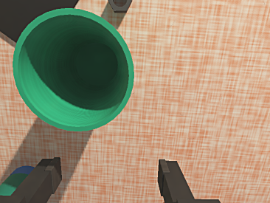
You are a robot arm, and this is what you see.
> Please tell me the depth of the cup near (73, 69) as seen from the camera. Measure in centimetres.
Depth: 18.8 centimetres.
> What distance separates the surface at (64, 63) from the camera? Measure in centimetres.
The camera is 16.9 centimetres from the surface at (64, 63).
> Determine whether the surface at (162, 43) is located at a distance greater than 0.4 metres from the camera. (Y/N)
N
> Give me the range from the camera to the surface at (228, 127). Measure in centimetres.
Close to 22.3 centimetres.
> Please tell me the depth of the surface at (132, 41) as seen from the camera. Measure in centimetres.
19.7 centimetres, roughly.
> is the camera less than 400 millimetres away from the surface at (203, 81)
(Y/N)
Y
